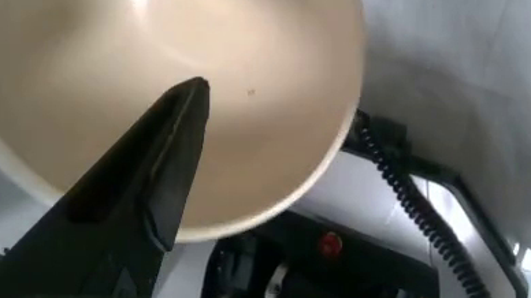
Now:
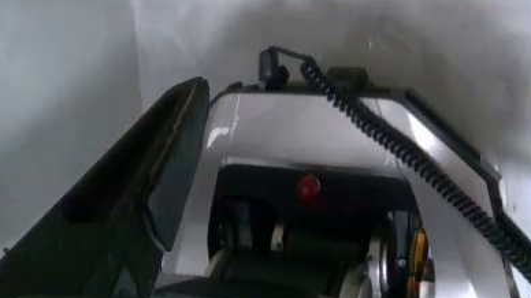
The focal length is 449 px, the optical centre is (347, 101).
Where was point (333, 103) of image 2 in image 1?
[380, 181]
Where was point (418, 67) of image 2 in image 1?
[457, 142]
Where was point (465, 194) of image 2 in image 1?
out of view
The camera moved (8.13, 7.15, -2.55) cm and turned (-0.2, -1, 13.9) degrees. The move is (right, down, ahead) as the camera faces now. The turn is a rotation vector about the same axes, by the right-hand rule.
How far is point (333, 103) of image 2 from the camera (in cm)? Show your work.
Same point in image 1: (380, 181)
Lens distortion: small
Without the rotation = (380, 181) rotated by (0.2, 1, -13.9) degrees = (406, 168)
Parallax in x = 406 - 333 = 73 px
Pixels from centre = 406 - 347 = 59 px
Depth = (focal length * move right - pixels from centre * move ahead) / parallax = (449 * 8.13 - 59 * (-2.55)) / 73 = (3650.37 - (-150.45)) / 73 = 3800.82 / 73 = 52.1 cm
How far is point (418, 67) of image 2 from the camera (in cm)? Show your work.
Same point in image 1: (457, 142)
Lens distortion: small
Without the rotation = (457, 142) rotated by (0.2, 1, -13.9) degrees = (472, 112)
Parallax in x = 472 - 418 = 54 px
Pixels from centre = 472 - 347 = 125 px
Depth = (focal length * move right - pixels from centre * move ahead) / parallax = (449 * 8.13 - 125 * (-2.55)) / 54 = (3650.37 - (-318.75)) / 54 = 3969.12 / 54 = 73.5 cm
